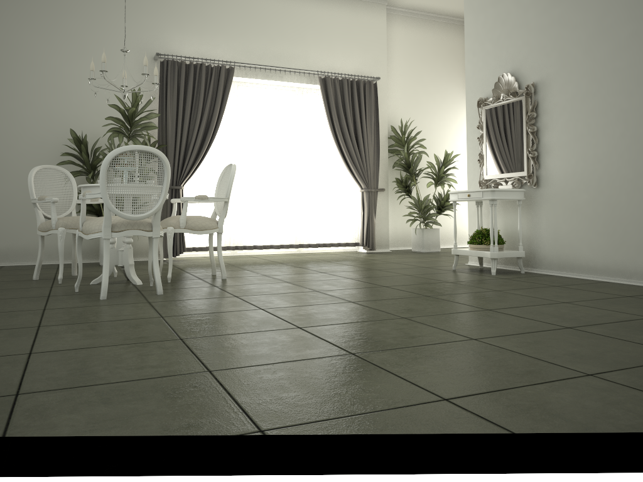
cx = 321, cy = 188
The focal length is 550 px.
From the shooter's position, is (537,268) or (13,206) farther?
(13,206)

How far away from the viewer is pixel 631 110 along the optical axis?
4451 mm

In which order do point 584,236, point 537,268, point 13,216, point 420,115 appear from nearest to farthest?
point 584,236, point 537,268, point 13,216, point 420,115

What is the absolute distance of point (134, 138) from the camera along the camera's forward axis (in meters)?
6.39

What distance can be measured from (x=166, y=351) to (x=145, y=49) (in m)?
5.78

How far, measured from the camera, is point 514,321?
115 inches

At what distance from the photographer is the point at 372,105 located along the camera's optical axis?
832 cm

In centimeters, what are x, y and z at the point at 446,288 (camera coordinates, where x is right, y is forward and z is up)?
(96, 424, -76)

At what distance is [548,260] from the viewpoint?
520 centimetres

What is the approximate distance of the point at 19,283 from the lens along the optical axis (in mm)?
4700

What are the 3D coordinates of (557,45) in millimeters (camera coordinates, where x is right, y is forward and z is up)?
(2191, 5139, 1327)

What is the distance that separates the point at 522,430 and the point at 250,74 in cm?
687

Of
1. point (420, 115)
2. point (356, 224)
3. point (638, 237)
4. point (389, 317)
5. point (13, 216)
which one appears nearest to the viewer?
point (389, 317)

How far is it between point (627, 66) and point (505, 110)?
4.39 ft

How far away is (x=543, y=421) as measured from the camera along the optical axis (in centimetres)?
151

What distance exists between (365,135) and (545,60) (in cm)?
332

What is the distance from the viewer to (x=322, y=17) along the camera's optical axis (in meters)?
8.32

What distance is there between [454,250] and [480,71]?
79.2 inches

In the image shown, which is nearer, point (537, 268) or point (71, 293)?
point (71, 293)

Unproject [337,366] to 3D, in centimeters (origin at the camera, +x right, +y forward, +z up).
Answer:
(6, 207, -66)

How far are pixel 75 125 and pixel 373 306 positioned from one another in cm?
505

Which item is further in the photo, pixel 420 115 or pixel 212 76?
pixel 420 115

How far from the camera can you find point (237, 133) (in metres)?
7.62
